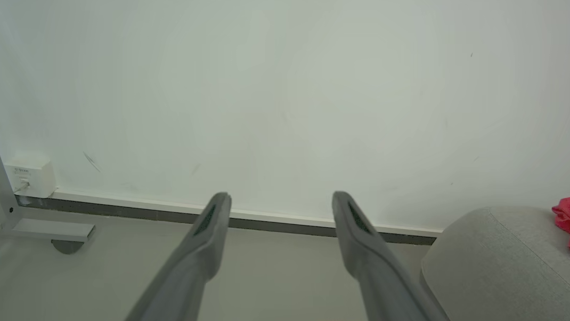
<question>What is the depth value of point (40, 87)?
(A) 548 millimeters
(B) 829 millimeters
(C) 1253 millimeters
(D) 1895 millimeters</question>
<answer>(A)</answer>
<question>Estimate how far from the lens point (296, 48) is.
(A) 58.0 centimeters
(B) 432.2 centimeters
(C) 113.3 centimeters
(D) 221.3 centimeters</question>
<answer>(A)</answer>
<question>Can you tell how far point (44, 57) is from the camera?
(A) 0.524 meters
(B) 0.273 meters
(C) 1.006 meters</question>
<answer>(A)</answer>
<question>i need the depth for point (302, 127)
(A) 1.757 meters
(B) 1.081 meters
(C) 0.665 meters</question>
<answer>(C)</answer>
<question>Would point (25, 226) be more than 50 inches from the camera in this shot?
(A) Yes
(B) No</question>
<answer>(B)</answer>
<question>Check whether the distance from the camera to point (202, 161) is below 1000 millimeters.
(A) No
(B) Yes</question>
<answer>(B)</answer>
